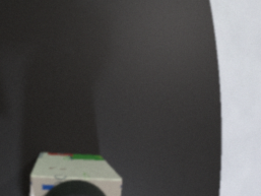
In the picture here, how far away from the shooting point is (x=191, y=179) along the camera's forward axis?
0.827ft

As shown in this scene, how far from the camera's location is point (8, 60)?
21.5 centimetres

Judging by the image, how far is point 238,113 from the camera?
27.1 cm

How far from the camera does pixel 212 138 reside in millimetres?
259

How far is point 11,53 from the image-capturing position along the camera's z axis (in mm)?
216

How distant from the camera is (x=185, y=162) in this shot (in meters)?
0.251
